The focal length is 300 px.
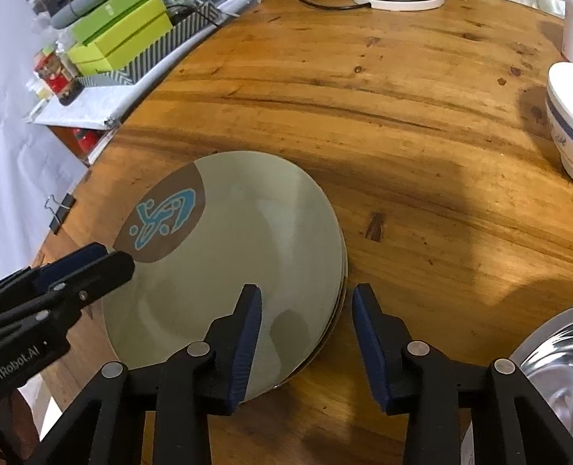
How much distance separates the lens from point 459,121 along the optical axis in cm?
18.5

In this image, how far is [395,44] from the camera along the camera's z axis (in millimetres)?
250

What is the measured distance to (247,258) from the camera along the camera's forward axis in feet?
0.51

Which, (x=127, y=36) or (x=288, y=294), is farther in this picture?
(x=127, y=36)

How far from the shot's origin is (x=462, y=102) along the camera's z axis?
19.2cm

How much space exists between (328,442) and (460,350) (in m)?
0.08

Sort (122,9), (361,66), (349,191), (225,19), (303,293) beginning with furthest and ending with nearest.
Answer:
(225,19) > (122,9) > (361,66) > (349,191) > (303,293)

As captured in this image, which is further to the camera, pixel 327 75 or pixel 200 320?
pixel 327 75

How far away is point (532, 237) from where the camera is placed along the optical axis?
132 millimetres

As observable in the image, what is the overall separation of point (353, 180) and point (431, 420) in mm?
157

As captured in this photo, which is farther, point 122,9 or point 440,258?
point 122,9

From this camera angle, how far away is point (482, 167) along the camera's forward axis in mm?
163

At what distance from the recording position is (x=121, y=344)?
140 mm

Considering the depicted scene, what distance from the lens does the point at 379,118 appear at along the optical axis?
8.11 inches

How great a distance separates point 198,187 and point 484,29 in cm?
37.5

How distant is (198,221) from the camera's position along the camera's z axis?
0.573 feet

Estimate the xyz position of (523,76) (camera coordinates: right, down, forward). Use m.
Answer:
(0.231, -0.150, 0.187)

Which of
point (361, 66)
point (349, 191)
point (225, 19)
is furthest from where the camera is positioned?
point (225, 19)

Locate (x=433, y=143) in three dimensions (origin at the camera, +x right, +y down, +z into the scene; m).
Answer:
(0.103, -0.062, 0.182)

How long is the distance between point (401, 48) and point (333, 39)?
8.1cm

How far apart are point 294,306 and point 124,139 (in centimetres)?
30.2

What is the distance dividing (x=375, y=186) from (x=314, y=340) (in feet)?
0.35

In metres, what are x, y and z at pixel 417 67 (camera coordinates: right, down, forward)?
(0.121, -0.153, 0.224)
